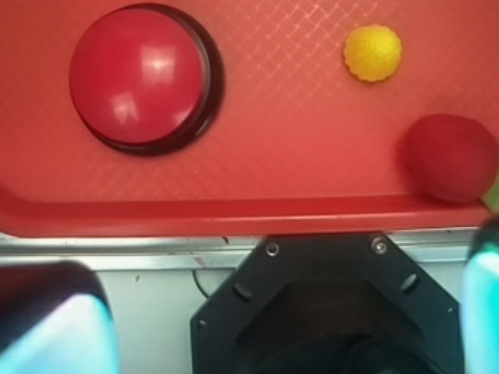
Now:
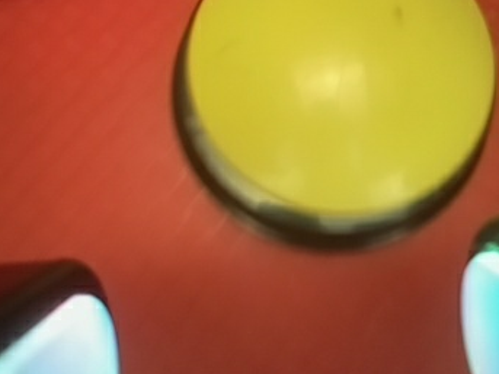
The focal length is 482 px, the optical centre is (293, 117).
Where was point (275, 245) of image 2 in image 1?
out of view
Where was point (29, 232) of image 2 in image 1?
out of view
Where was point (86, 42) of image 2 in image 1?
out of view
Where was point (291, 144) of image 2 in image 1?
out of view
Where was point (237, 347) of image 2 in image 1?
out of view
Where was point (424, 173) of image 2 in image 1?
out of view
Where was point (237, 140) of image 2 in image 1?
out of view
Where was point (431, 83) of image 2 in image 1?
out of view
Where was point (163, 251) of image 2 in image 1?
out of view
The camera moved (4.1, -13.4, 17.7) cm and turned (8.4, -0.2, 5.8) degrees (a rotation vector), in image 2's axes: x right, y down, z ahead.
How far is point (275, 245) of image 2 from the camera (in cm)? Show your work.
In image 1: out of view, so can't triangulate
Estimated depth ≈ 13.2 cm
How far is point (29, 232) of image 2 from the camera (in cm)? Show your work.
In image 1: out of view, so can't triangulate
Estimated depth ≈ 13.3 cm
